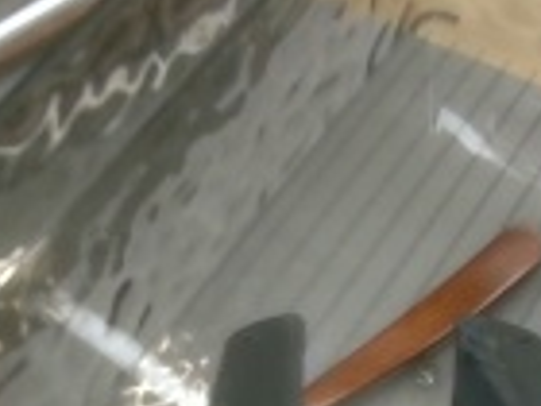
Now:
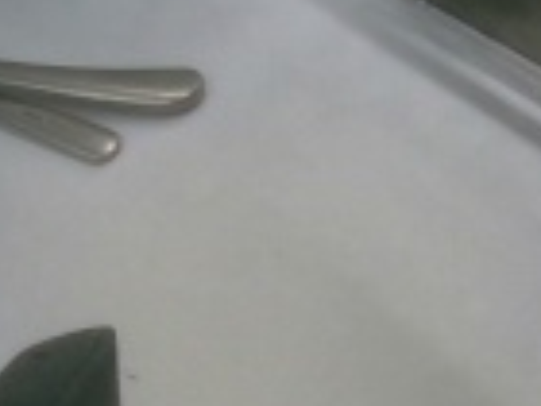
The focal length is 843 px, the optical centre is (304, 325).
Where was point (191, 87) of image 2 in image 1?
out of view
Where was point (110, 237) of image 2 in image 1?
out of view
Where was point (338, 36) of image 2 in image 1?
out of view
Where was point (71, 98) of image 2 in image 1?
out of view
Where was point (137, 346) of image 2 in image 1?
out of view
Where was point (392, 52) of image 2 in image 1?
out of view
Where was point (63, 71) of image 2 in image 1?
out of view
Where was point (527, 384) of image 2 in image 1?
out of view
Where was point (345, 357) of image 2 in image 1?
out of view
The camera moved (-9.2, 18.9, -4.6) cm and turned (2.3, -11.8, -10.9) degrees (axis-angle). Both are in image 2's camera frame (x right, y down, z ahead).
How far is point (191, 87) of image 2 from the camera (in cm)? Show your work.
Same point in image 1: out of view, so can't triangulate
Depth by eye ~ 27.2 cm
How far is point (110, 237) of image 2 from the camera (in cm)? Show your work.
Same point in image 1: out of view, so can't triangulate
Depth by eye ~ 25.1 cm
